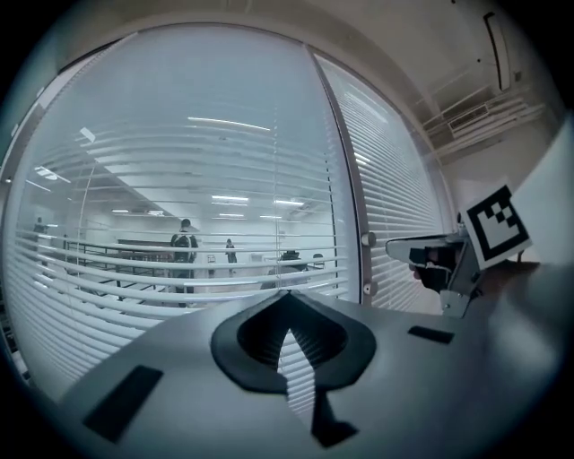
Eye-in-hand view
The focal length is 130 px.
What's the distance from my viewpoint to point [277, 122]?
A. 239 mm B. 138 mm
A.
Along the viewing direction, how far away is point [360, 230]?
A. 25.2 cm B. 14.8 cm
A.
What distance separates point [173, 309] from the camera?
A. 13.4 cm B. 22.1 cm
A.
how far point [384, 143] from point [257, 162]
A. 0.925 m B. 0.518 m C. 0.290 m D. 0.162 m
B.
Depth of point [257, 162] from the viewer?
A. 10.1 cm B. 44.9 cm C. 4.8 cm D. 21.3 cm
D.
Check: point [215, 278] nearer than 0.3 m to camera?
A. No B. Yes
B.
